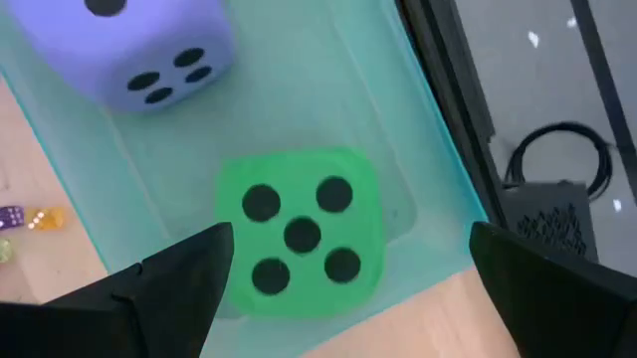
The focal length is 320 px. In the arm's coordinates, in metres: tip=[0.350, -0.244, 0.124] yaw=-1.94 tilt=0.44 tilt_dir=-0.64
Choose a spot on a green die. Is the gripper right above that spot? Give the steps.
Green die: pixel (300, 198)
Spot straight below the gripper: (335, 228)
Gap right in the picture ≈ -0.015 m
Gap up in the picture ≈ 0.014 m
Picture right, in the arm's axes = (cos(yaw), sin(yaw)) = (cos(-1.94), sin(-1.94)) = (-0.361, -0.933)
Picture up, in the arm's axes = (-sin(yaw), cos(yaw)) = (0.933, -0.361)
Move = gap right * picture right + gap up * picture up = -0.015 * (-0.361, -0.933) + 0.014 * (0.933, -0.361) = (0.018, 0.009) m
Goal = tip + move = (0.350, -0.244) + (0.018, 0.009) = (0.368, -0.235) m
Distance to move = sqrt(0.018^2 + 0.009^2) = 0.02012 m
Lined up (within 0.02 m)? 0.02012 >= 0.02, so no
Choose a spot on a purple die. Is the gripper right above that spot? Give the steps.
Purple die: pixel (137, 51)
Spot straight below the gripper: (335, 228)
Gap right in the picture ≈ -0.085 m
Gap up in the picture ≈ 0.074 m
Picture right, in the arm's axes = (cos(yaw), sin(yaw)) = (cos(-1.94), sin(-1.94)) = (-0.361, -0.933)
Picture up, in the arm's axes = (-sin(yaw), cos(yaw)) = (0.933, -0.361)
Move = gap right * picture right + gap up * picture up = -0.085 * (-0.361, -0.933) + 0.074 * (0.933, -0.361) = (0.100, 0.053) m
Goal = tip + move = (0.350, -0.244) + (0.100, 0.053) = (0.450, -0.191) m
Distance to move = sqrt(0.100^2 + 0.053^2) = 0.113 m
Lined up (within 0.02 m)? 0.113 >= 0.02, so no
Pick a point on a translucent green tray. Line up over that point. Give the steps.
Translucent green tray: pixel (323, 88)
Spot straight below the gripper: (335, 228)
Gap right in the picture ≈ 0.005 m (measured in the arm's xy plane; from this camera angle, the point appears left of the landing spot)
Gap up in the picture ≈ 0.091 m
Picture right, in the arm's axes = (cos(yaw), sin(yaw)) = (cos(-1.94), sin(-1.94)) = (-0.361, -0.933)
Picture up, in the arm's axes = (-sin(yaw), cos(yaw)) = (0.933, -0.361)
Move = gap right * picture right + gap up * picture up = 0.005 * (-0.361, -0.933) + 0.091 * (0.933, -0.361) = (0.083, -0.038) m
Goal = tip + move = (0.350, -0.244) + (0.083, -0.038) = (0.433, -0.282) m
Distance to move = sqrt(0.083^2 + (-0.038)^2) = 0.091 m
Lined up to begin with (within 0.02 m)? 0.091 >= 0.02, so no
